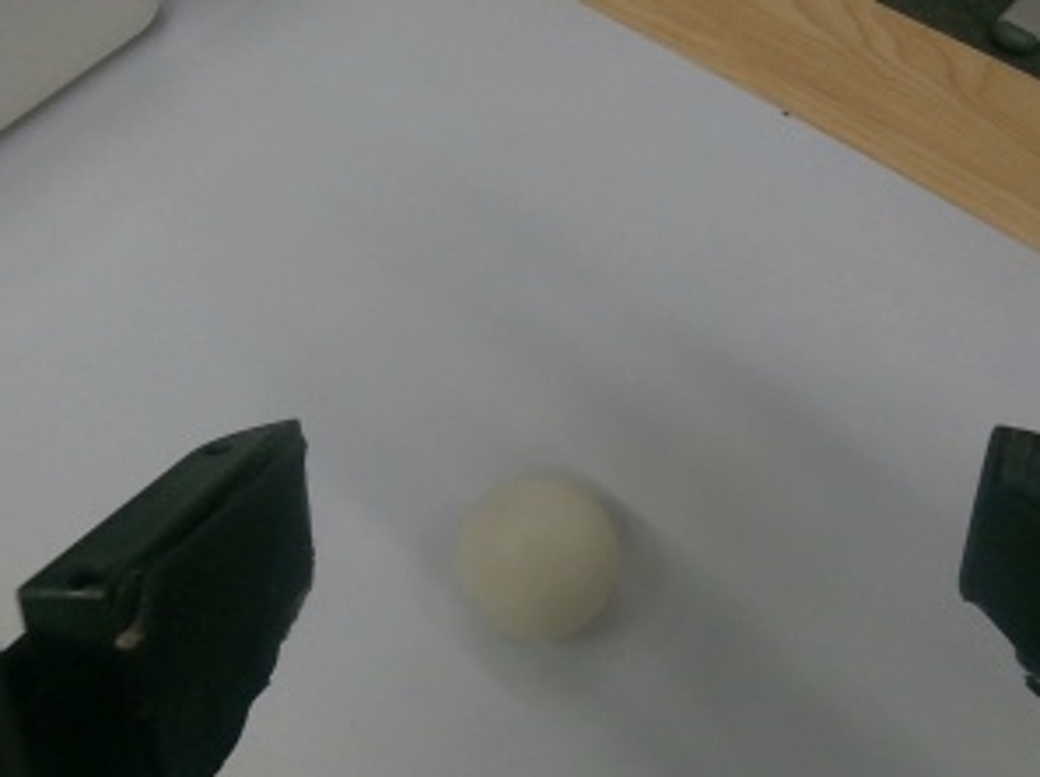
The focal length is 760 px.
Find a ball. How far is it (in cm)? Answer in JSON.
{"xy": [541, 558], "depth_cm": 17.7}
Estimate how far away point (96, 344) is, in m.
0.24
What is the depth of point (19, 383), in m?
0.24
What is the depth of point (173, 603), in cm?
6.3
